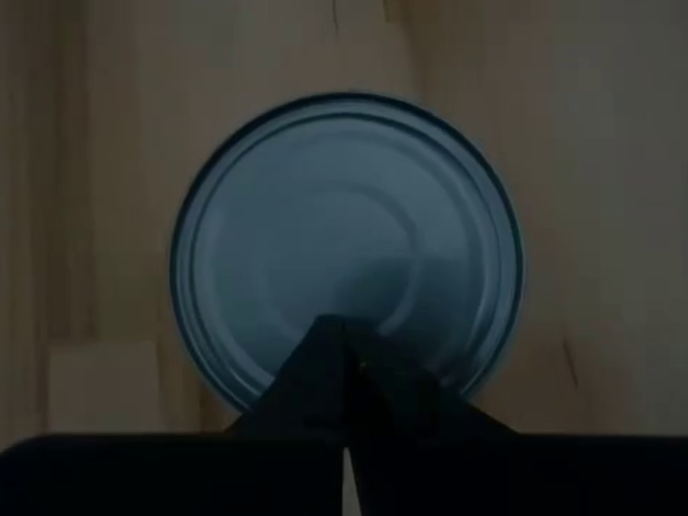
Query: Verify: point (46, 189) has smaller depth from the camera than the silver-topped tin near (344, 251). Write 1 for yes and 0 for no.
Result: 0
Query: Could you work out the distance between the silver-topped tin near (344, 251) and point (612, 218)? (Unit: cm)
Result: about 7.9 centimeters
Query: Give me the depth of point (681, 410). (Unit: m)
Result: about 0.132 meters
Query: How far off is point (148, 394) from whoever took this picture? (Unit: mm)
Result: about 146 millimeters
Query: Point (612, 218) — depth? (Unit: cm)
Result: about 13.8 centimeters
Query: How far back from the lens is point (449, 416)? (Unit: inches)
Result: about 2.5 inches
